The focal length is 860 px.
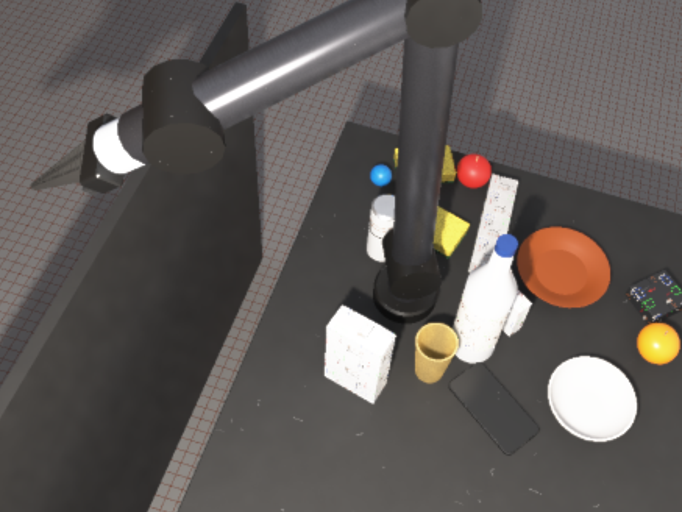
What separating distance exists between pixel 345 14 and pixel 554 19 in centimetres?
209.4

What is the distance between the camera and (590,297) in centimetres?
147.3

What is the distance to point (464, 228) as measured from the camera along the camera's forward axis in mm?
1530

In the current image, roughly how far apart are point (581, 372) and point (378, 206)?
0.429 metres

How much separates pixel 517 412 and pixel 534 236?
1.109 ft

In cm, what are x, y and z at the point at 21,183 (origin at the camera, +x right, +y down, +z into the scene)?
(-83.3, -19.2, 234.6)

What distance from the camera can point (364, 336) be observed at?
1.247 m

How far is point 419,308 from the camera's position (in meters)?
1.429

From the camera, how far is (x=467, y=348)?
138.3cm

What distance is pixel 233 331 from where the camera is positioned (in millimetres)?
2132

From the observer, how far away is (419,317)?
4.720ft

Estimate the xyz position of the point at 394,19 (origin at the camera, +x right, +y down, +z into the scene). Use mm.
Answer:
(55, -247, 893)

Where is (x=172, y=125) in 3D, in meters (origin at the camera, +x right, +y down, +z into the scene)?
(-0.168, -0.131, 0.882)

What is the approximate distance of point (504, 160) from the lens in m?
2.458

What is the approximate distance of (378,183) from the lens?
5.200ft

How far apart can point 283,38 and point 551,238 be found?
2.620 ft

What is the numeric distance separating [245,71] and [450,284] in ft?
2.310
